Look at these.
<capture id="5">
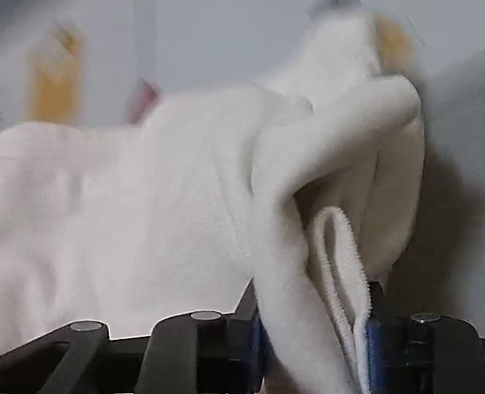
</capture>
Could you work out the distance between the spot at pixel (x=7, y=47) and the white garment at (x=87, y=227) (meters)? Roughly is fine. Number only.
0.41

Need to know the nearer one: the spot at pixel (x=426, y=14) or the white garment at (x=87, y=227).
white garment at (x=87, y=227)

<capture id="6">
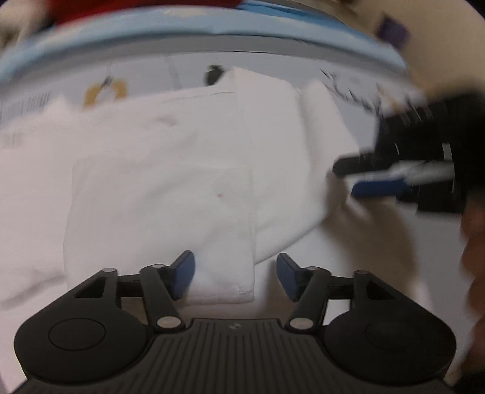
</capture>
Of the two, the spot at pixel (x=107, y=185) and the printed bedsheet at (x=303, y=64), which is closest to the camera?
spot at pixel (x=107, y=185)

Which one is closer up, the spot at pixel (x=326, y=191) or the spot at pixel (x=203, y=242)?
spot at pixel (x=203, y=242)

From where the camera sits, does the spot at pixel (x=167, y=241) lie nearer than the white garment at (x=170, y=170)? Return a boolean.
True

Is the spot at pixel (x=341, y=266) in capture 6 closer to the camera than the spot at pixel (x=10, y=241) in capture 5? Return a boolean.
True

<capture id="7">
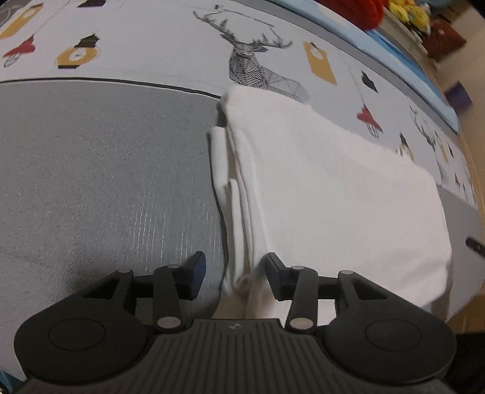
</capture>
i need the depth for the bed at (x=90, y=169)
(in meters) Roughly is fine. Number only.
0.17

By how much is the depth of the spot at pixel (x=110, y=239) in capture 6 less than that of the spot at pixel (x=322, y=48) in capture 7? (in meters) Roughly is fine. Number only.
0.24

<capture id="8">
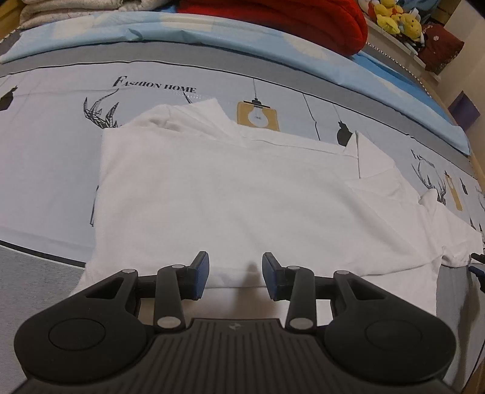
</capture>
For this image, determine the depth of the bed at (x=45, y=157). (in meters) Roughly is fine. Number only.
0.19

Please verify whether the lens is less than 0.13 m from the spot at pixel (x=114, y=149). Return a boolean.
False

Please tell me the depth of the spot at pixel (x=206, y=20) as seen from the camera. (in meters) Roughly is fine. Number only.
0.39

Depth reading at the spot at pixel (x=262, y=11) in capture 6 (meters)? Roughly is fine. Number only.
0.56

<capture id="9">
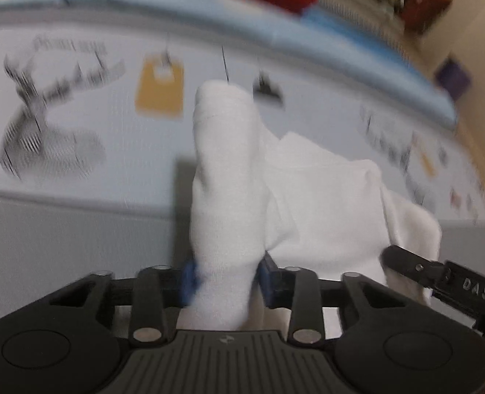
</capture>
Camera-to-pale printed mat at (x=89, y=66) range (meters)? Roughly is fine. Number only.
0.29

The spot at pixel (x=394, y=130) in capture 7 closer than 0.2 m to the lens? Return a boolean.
False

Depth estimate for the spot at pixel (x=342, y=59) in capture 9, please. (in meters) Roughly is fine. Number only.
0.61

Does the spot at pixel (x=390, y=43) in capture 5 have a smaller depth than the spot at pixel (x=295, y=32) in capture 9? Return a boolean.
True

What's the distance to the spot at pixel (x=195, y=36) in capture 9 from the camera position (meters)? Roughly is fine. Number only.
0.42

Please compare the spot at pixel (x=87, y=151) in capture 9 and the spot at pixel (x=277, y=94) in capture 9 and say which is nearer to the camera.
spot at pixel (x=87, y=151) in capture 9

